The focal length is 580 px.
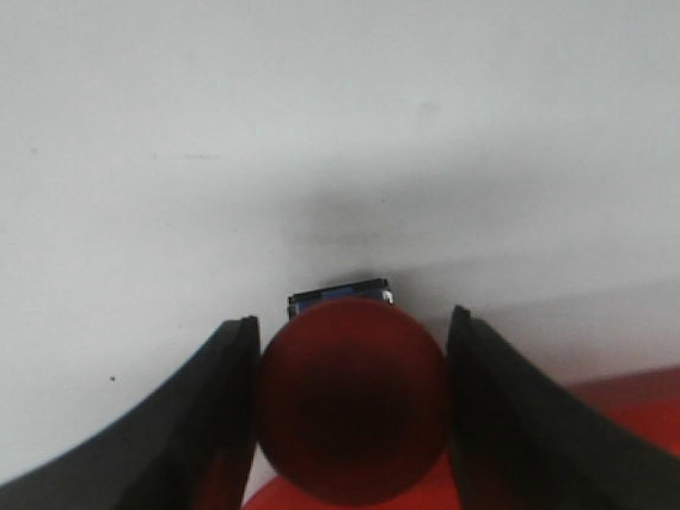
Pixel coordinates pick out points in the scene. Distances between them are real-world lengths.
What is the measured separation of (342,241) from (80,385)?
0.337 feet

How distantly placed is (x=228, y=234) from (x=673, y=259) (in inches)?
6.28

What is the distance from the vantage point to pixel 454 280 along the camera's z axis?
21.1 centimetres

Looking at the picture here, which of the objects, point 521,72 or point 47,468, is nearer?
point 47,468

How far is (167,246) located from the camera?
0.685 ft

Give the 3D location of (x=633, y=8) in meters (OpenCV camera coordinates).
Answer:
(0.109, -0.091, 0.212)

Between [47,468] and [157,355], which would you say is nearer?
[47,468]

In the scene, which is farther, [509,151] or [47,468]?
[509,151]

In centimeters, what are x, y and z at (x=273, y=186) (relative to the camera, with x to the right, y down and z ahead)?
(-2.4, -2.4, 21.0)

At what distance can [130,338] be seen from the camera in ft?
0.683

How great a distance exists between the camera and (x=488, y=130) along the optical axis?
212mm

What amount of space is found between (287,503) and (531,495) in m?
0.116

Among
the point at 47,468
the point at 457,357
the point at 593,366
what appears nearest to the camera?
the point at 47,468

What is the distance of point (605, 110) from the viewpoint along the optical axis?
21.2 centimetres

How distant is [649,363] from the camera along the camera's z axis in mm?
208

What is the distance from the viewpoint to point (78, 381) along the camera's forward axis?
0.681ft

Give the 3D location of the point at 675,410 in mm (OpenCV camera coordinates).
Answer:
(102, 47, 179)

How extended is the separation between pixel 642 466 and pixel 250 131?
17.1cm

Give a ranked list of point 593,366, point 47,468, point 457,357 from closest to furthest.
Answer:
point 47,468 → point 457,357 → point 593,366

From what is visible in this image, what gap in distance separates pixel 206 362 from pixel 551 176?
0.156m

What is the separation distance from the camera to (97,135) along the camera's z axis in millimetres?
209

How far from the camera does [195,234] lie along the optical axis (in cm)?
20.9

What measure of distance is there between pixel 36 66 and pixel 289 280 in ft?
0.385
